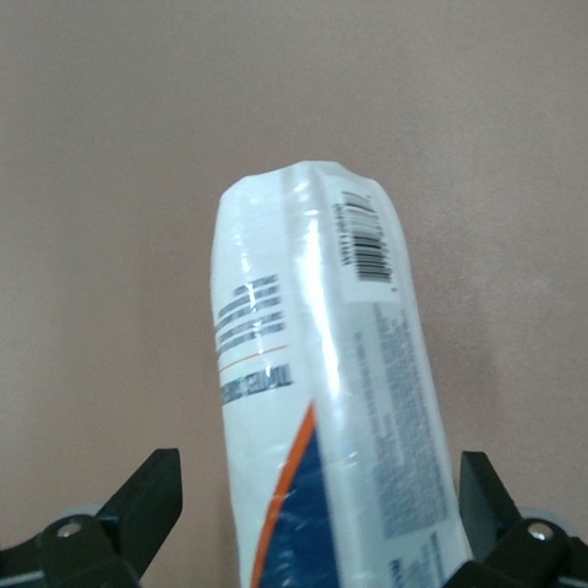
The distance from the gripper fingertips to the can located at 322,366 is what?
5.4 centimeters

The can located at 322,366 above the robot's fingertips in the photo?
yes

